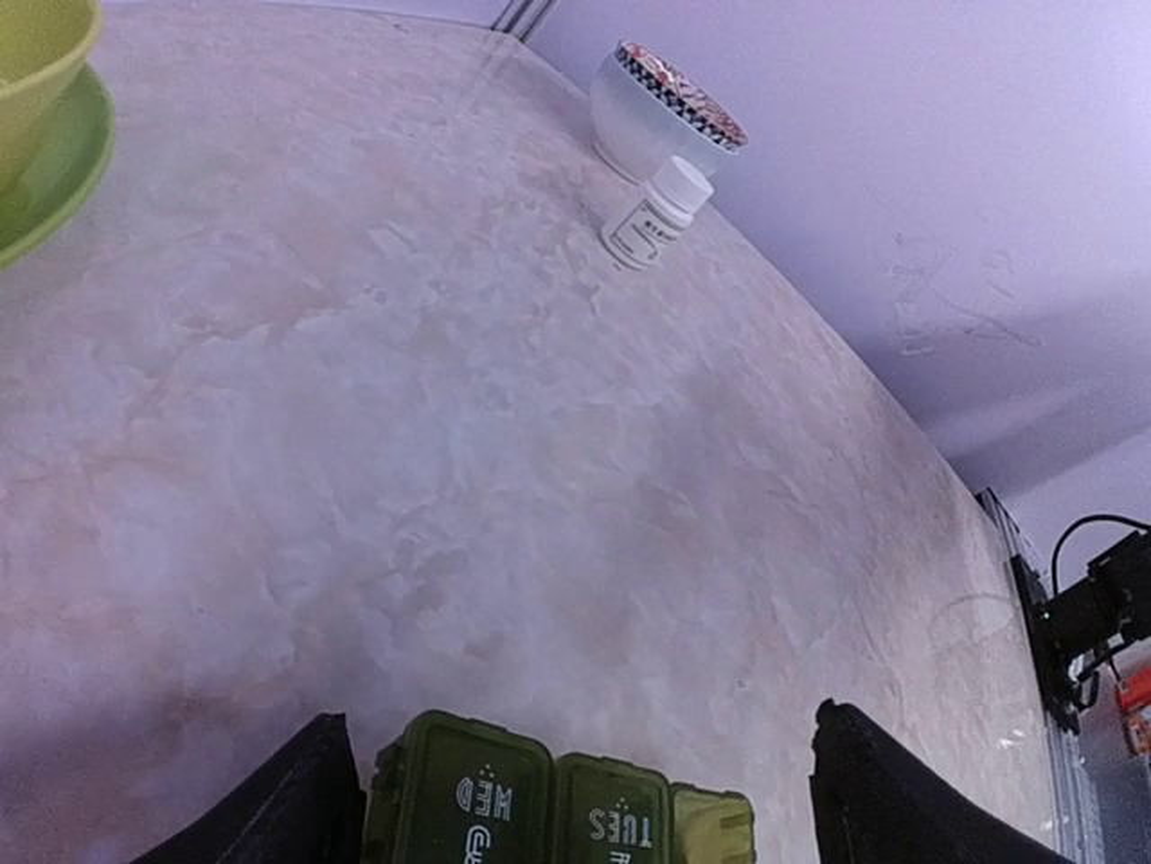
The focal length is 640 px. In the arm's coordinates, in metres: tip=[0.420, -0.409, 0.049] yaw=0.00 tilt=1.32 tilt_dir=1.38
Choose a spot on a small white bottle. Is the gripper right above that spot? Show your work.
Small white bottle: at (677, 193)
Where the gripper would land: (539, 766)
Error right in the image: about 0.055 m
Error up in the image: about 0.268 m
Image right, in the arm's axes = (cos(yaw), sin(yaw)) = (cos(0.00), sin(0.00)) = (1.000, 0.000)
Image up, in the arm's axes = (-sin(yaw), cos(yaw)) = (0.000, 1.000)
Move = error right * image right + error up * image up = 0.055 * (1.000, 0.000) + 0.268 * (0.000, 1.000) = (0.055, 0.268) m
Target = tip + move = (0.420, -0.409) + (0.055, 0.268) = (0.475, -0.141) m
Length of the move = sqrt(0.055^2 + 0.268^2) = 0.274 m
Lined up (within 0.02 m)? 0.274 >= 0.02, so no
